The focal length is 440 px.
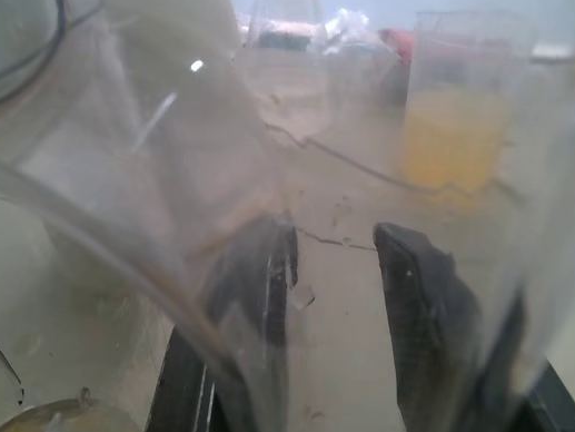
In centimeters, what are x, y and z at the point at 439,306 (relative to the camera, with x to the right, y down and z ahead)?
(2.5, 1.5, 7.2)

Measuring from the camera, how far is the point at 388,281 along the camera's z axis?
3.20 inches

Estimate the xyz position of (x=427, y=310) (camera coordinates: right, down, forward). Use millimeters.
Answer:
(23, 15, 72)

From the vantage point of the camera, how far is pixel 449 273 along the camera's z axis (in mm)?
79

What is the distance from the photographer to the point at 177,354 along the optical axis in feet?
0.222

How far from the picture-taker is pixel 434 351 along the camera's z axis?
2.76 inches

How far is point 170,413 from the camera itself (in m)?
0.060

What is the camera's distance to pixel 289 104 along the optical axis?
1.154ft

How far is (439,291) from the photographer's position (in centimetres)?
7.3

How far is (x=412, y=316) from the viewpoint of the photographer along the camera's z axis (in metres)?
0.074

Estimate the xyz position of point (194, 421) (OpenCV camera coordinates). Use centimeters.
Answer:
(-1.3, 2.8, 5.9)

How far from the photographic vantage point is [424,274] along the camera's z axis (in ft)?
0.249
